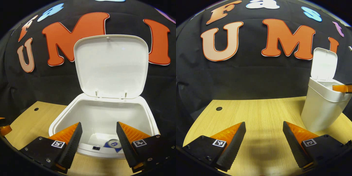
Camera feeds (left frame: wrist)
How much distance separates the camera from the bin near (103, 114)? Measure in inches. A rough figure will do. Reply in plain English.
The bin near (103, 114) has a depth from the camera of 10 inches.
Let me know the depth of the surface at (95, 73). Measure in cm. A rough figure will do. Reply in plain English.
The estimated depth of the surface at (95, 73) from the camera is 20 centimetres.
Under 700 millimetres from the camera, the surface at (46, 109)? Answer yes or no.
yes
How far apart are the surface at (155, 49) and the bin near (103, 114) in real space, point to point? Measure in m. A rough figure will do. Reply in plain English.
In the real scene, the surface at (155, 49) and the bin near (103, 114) are separated by 0.39 metres, point to point.
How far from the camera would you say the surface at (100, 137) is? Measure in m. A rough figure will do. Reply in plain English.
Looking through the camera, the surface at (100, 137) is about 0.30 metres away.
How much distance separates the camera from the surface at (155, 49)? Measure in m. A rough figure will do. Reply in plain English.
Looking through the camera, the surface at (155, 49) is about 0.20 metres away.
